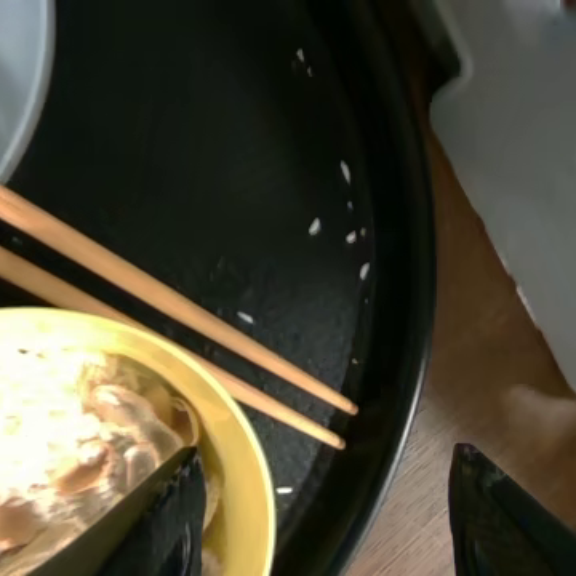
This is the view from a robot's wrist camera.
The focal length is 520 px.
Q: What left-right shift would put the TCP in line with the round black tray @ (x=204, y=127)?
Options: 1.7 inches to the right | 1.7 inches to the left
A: 1.7 inches to the left
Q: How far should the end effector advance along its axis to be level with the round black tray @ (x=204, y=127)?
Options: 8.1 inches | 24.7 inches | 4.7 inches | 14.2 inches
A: 4.7 inches
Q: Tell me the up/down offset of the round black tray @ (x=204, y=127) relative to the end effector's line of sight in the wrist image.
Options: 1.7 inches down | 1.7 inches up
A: 1.7 inches up
